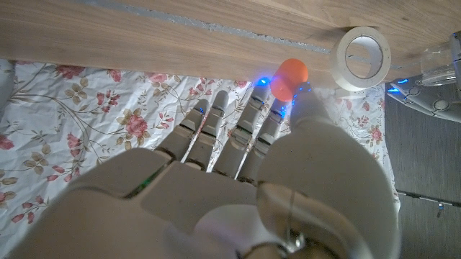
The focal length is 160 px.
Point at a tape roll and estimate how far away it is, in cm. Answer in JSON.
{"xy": [364, 36], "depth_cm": 31.6}
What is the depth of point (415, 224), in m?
1.53
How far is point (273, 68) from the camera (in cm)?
50.3
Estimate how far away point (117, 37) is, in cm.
30.1
